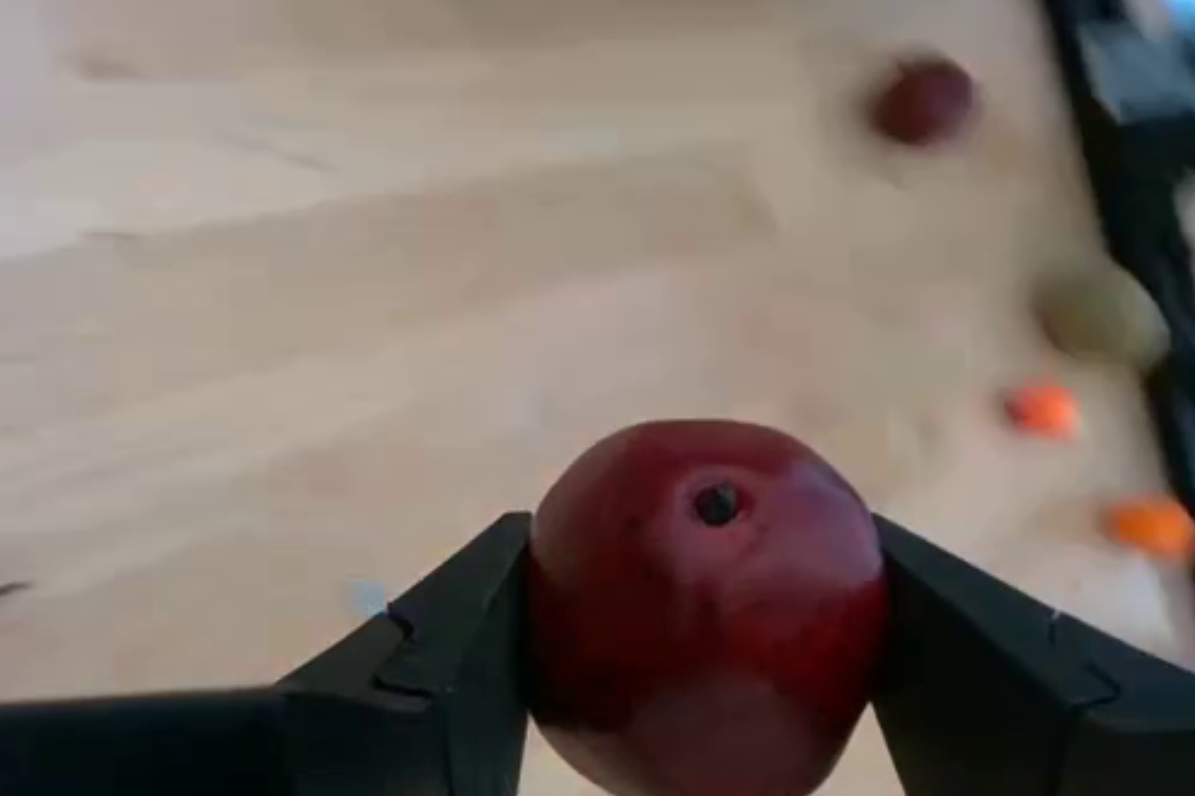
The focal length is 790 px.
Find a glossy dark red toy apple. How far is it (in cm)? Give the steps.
Position in the image: (705, 586)
Opposite edges: (530, 620), (886, 620)
Span in pixels = 886 - 530 = 356 px
Physical span ~ 4.0 cm
Distance from the camera = focal length * physical span / span in pixels = 790 * 4.0 / 356 = 8.9 cm
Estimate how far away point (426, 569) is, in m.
0.259
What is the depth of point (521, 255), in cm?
28.9
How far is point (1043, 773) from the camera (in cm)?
6.2
